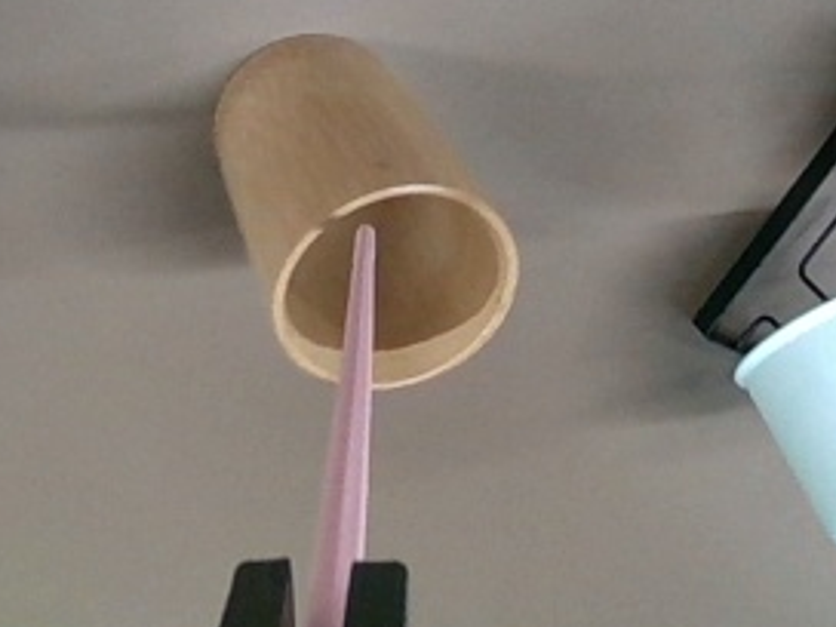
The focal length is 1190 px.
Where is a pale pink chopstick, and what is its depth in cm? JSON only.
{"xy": [342, 517], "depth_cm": 17.2}
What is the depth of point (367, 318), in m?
0.261
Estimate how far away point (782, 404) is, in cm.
49.9
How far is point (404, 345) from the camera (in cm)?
41.4
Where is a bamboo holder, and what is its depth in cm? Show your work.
Pixel: (327, 149)
Opposite edges: (246, 247), (464, 172)
Size in pixels = √((464 - 246)² + (247 - 172)²) = 231 px
True size ≈ 7.7 cm
Distance = focal length × true size / size in pixels = 1190 × 7.7 / 231 = 39.7 cm
